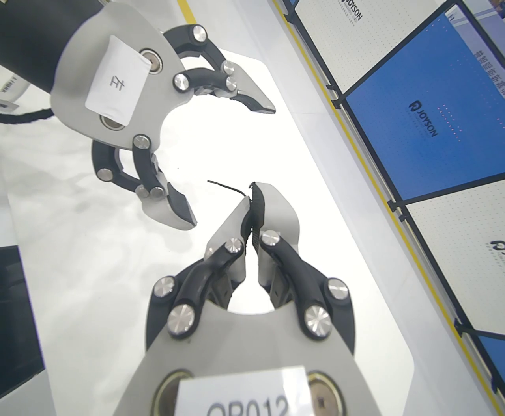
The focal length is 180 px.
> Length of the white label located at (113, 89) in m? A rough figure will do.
Estimated 0.04 metres.
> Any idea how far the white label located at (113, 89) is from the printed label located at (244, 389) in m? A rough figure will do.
It's about 0.14 metres.
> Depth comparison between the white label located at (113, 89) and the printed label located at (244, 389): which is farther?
That would be the white label.
